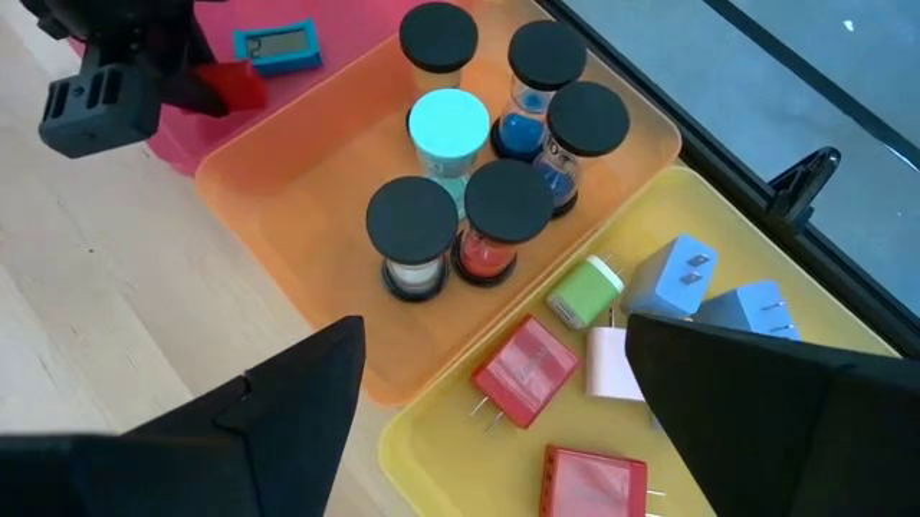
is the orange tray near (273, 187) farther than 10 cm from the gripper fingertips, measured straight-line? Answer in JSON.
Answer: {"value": true}
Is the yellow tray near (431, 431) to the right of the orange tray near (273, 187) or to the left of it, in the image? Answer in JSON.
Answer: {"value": "right"}
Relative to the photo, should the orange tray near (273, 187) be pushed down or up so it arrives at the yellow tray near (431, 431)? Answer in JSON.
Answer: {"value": "down"}
